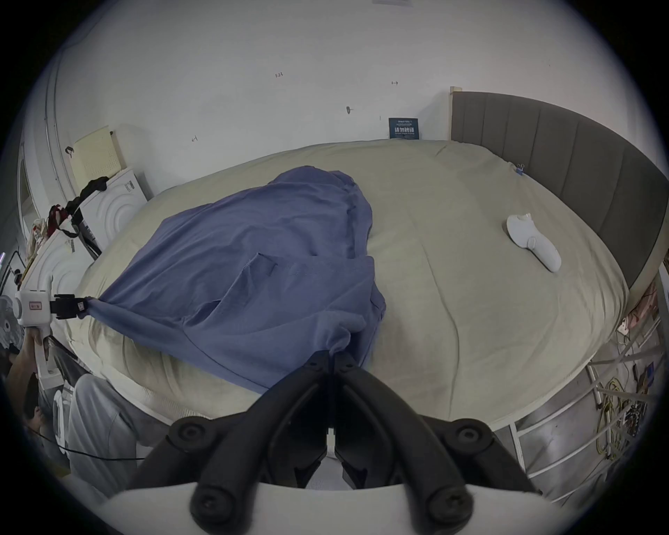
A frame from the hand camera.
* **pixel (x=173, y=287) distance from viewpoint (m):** 0.260
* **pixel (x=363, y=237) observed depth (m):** 0.288
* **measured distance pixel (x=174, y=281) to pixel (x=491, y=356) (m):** 0.458
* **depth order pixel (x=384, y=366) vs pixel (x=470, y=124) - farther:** pixel (x=470, y=124)
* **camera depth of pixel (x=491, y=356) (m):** 0.150
